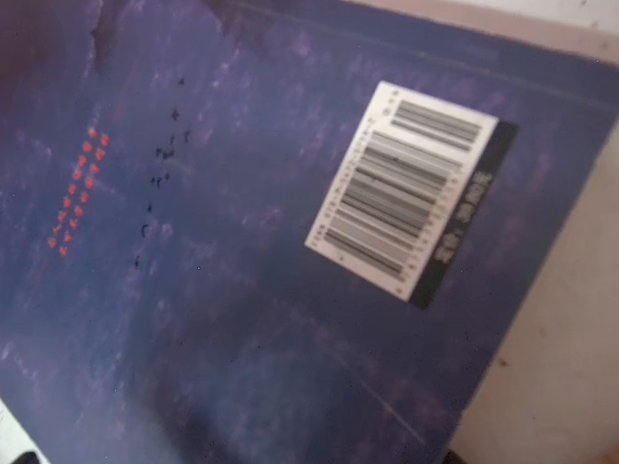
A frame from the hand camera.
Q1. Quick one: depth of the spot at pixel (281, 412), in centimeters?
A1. It's roughly 10.2 cm from the lens.

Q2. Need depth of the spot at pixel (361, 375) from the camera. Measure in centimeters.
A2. Somewhere near 9.7 cm.

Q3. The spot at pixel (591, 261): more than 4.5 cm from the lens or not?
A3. yes

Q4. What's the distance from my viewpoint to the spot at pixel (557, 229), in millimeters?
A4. Around 87 mm.

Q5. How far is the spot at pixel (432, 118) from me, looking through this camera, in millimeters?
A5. That's 95 mm.

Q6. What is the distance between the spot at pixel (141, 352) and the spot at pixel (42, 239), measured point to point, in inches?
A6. Roughly 2.2 in.

